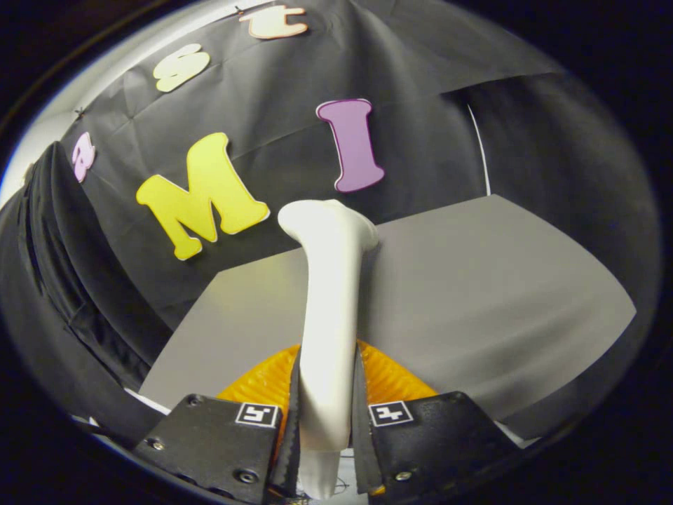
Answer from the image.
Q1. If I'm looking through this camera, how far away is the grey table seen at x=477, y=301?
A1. It's about 14.4 cm away.

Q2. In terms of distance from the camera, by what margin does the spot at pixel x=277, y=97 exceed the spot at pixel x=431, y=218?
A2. 10.5 cm behind.

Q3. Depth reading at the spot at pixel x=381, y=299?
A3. About 19.2 cm from the camera.

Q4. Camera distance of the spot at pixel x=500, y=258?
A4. Approximately 17.2 cm.

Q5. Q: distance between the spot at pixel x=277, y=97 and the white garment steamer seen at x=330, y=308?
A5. 56.0 cm or so.

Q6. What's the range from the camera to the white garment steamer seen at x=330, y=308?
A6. About 12.5 cm.

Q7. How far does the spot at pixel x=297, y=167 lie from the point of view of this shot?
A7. I'd estimate 51.1 cm.

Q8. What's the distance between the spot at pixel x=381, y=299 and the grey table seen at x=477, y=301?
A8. It's about 8.4 cm.

